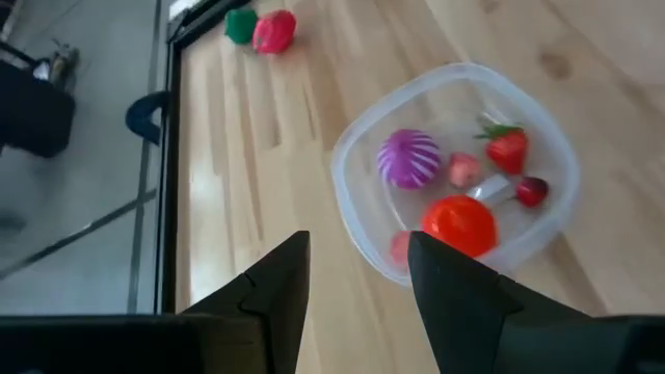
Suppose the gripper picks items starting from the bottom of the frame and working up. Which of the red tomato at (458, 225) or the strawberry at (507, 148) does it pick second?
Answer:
the strawberry
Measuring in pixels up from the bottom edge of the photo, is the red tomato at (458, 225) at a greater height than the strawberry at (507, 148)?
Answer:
no
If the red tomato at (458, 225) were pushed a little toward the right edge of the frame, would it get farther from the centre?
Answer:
yes
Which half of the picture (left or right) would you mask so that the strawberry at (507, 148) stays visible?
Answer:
left
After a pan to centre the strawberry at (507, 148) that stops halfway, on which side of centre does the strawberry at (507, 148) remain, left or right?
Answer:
right
